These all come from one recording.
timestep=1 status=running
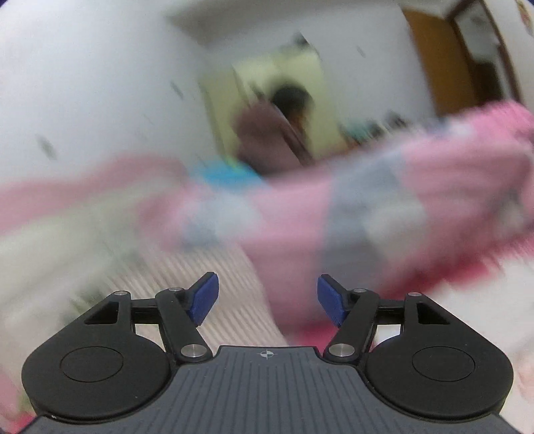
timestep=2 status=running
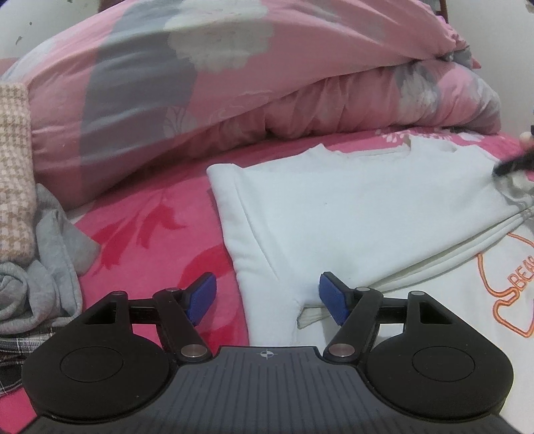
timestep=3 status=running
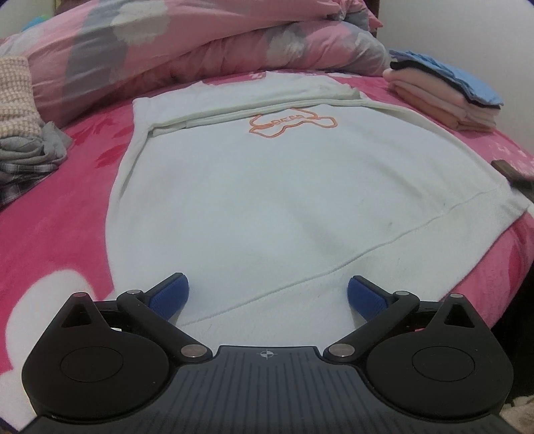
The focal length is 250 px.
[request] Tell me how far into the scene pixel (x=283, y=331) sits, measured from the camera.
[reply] 0.123m
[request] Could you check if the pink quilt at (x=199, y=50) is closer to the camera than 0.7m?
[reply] Yes
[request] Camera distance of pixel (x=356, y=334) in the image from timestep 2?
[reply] 0.068m
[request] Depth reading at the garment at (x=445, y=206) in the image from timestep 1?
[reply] 0.387m
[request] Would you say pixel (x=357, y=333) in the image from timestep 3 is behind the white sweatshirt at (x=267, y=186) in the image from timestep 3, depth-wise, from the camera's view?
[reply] No
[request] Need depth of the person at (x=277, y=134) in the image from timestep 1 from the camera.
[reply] 0.838m
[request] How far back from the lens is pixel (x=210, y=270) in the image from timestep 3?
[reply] 0.150m
